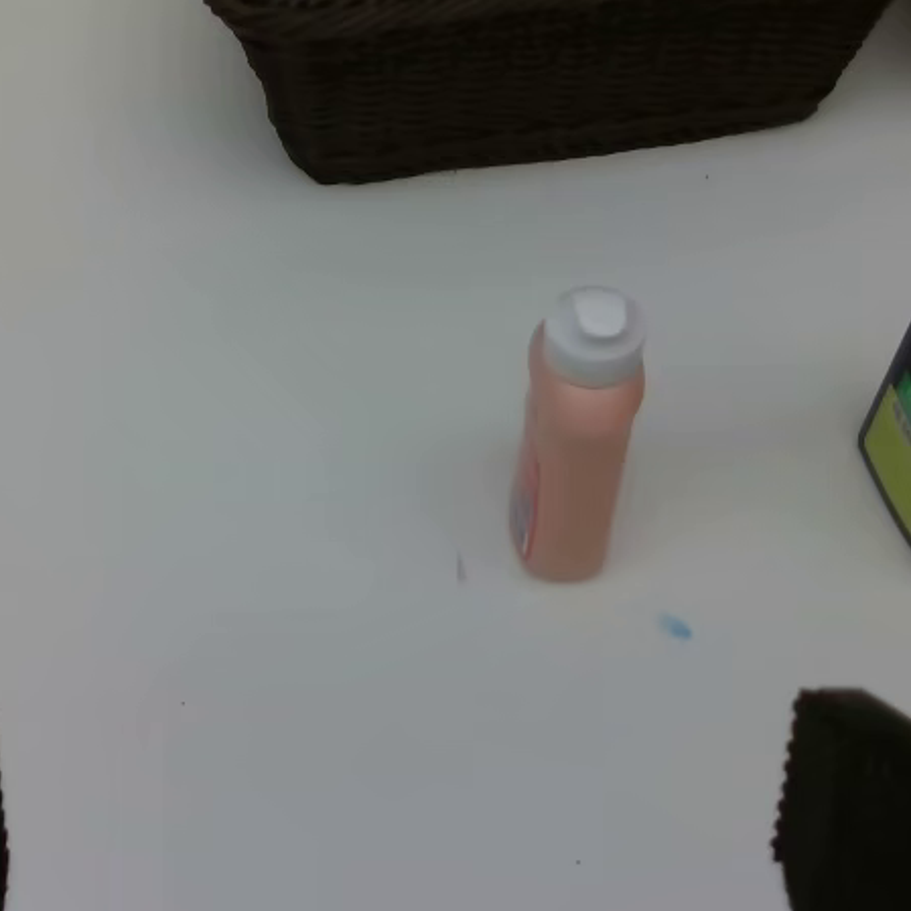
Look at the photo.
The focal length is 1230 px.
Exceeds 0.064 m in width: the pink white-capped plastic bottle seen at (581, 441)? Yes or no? No.
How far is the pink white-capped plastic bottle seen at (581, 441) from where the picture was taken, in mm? 358
